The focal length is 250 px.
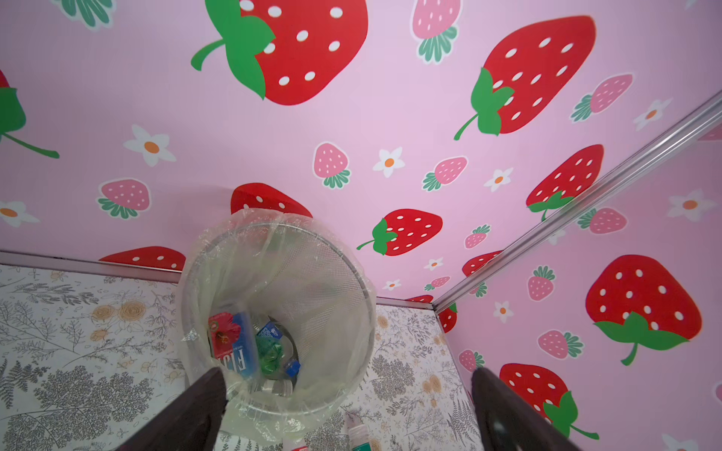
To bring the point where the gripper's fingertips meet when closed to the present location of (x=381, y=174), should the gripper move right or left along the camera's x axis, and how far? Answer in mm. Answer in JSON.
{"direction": "right", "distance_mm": 62}

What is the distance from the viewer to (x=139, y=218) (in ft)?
1.54

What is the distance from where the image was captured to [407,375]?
28.06 inches

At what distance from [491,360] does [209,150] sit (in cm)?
92.6

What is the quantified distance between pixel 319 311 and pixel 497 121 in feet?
1.55

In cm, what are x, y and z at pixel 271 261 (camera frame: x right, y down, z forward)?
(-14.4, 4.1, 45.9)

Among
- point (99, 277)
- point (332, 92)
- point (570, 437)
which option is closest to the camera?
point (332, 92)

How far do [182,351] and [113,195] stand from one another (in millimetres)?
332

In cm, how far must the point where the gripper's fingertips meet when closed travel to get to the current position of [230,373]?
21.9

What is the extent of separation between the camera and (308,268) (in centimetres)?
47.9

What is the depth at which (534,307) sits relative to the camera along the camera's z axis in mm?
723

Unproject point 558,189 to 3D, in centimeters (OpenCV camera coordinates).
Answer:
(52.0, -11.1, 63.0)

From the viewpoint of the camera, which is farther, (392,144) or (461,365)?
(461,365)

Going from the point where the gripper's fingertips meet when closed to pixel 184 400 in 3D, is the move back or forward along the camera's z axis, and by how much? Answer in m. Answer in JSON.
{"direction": "back", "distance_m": 0.019}

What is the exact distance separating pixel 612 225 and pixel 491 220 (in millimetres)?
264

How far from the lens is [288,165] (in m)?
0.45

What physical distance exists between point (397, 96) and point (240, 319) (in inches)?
17.35

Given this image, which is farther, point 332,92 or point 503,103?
point 503,103

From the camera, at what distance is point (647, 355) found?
0.53 meters

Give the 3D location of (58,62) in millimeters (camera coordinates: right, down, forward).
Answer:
(-341, -192, 296)

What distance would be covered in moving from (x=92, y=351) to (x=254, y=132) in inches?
17.28

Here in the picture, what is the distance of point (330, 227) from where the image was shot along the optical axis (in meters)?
0.59

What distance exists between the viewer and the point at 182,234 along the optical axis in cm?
51.6

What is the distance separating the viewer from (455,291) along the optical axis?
928 millimetres

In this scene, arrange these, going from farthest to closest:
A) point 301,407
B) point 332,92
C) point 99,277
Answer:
point 99,277 → point 332,92 → point 301,407

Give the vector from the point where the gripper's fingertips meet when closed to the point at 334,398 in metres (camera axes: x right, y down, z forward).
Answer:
(-0.017, 0.118, 0.190)
